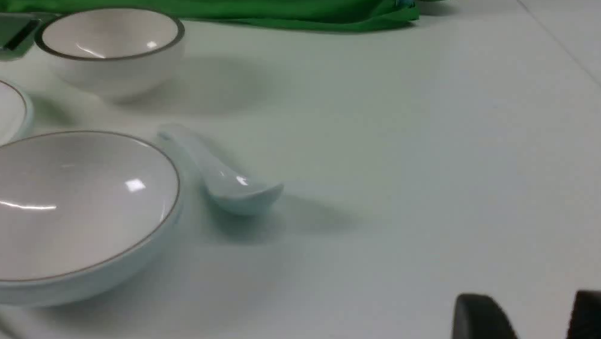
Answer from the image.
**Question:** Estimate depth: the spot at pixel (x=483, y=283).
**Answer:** approx. 30.9 centimetres

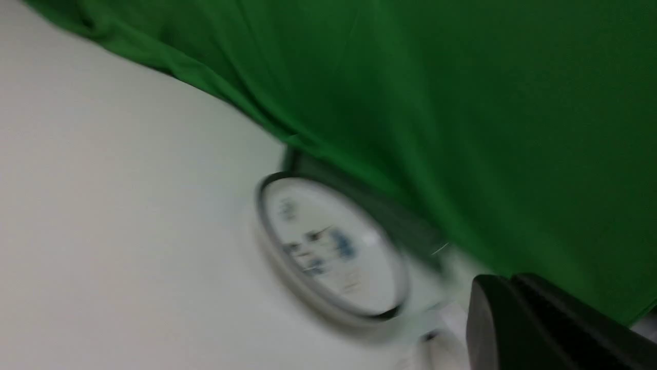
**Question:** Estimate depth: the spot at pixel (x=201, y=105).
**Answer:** approx. 59.2 centimetres

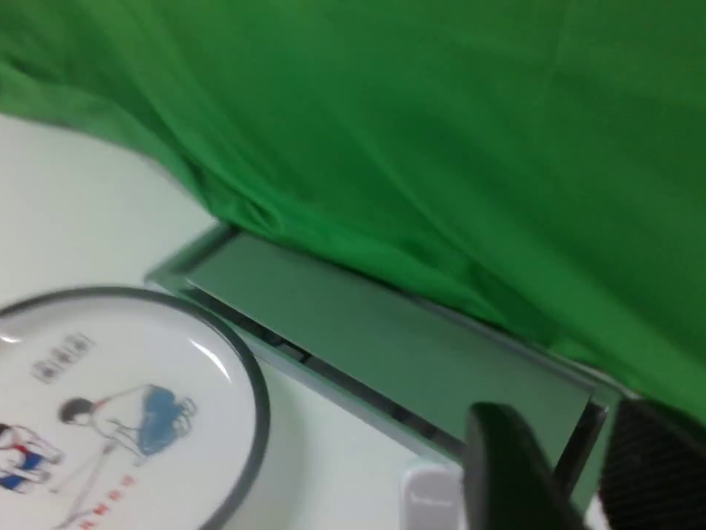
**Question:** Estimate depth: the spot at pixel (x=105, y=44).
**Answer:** approx. 54.6 centimetres

